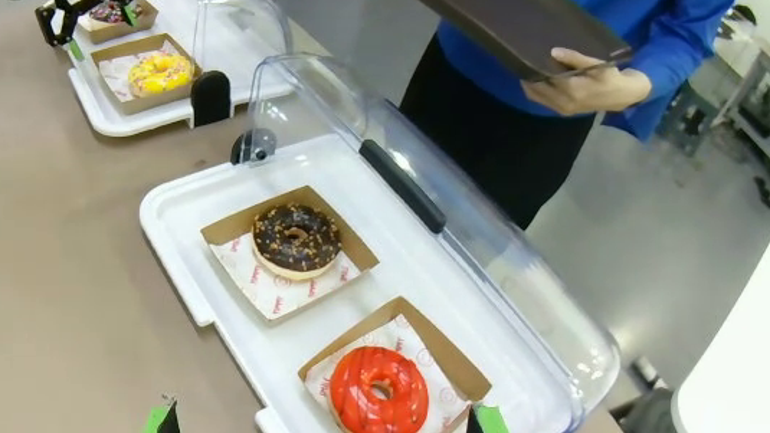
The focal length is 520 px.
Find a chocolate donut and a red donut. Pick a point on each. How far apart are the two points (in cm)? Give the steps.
Chocolate donut: at (294, 238), depth ≈ 54.0 cm
Red donut: at (377, 389), depth ≈ 45.5 cm
Difference in the image plane ≈ 16.0 cm
Depth difference = 54.0 - 45.5 = 8.5 cm
Straight-line distance = √(difference in the image plane² + depth difference²) = √(16.0² + 8.5²) = 18.1 cm
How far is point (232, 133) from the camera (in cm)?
66.6
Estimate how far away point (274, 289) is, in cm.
52.4
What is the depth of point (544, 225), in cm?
206.1
